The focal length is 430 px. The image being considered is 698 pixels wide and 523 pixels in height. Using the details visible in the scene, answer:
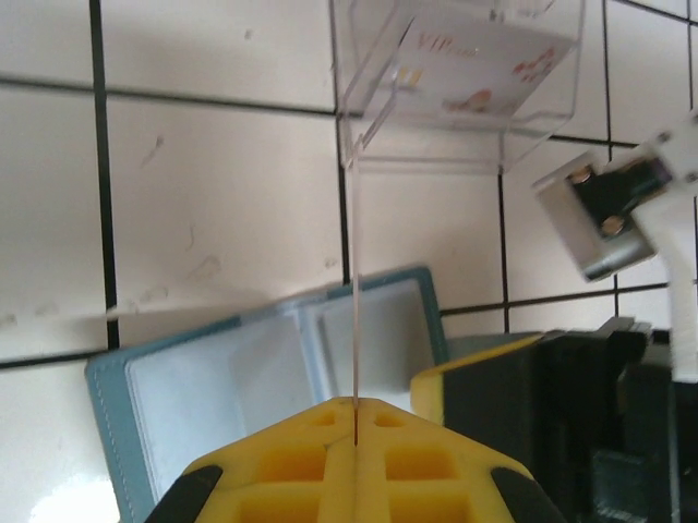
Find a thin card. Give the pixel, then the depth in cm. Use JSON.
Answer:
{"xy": [356, 327], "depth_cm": 20.7}

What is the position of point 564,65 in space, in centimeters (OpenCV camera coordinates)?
(13.8, -12.6, 27.0)

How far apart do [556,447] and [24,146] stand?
21.2 centimetres

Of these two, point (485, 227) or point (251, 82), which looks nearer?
point (251, 82)

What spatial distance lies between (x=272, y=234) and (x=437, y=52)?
103 mm

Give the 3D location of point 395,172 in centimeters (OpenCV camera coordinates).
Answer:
(2.4, -4.6, 21.7)

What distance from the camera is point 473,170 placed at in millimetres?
237

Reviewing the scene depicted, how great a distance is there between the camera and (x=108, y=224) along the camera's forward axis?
164mm

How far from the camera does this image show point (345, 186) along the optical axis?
20.6 centimetres

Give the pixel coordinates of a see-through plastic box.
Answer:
(458, 82)

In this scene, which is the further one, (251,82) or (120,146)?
(251,82)

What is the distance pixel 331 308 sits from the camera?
202 mm

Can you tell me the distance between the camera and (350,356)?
206 millimetres

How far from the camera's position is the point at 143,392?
0.553ft

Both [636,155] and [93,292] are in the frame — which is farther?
[93,292]

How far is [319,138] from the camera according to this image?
20.0 centimetres

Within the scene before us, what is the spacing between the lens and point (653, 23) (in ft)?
1.02

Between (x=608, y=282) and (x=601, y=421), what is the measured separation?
7.27 inches

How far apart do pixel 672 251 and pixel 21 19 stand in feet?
0.75
